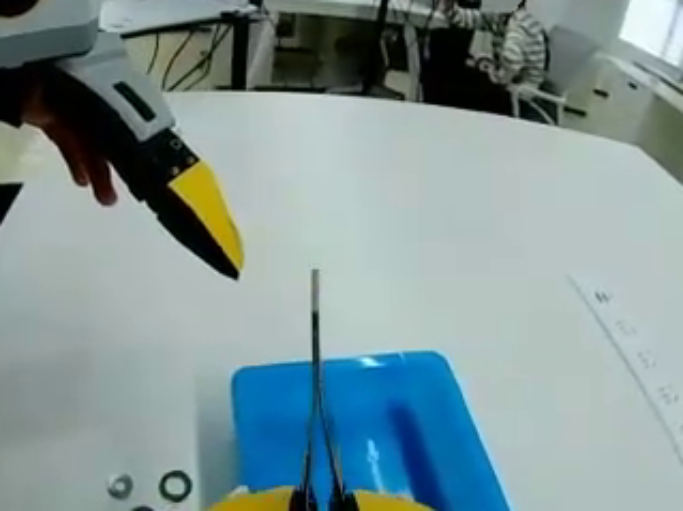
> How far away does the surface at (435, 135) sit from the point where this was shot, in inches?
25.9 inches
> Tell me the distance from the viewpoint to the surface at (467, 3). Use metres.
1.732 metres
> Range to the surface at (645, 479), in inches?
10.0 inches
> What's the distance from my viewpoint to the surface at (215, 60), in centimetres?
280.3 centimetres
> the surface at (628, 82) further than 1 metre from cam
yes
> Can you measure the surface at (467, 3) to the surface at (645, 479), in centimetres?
199.0 centimetres
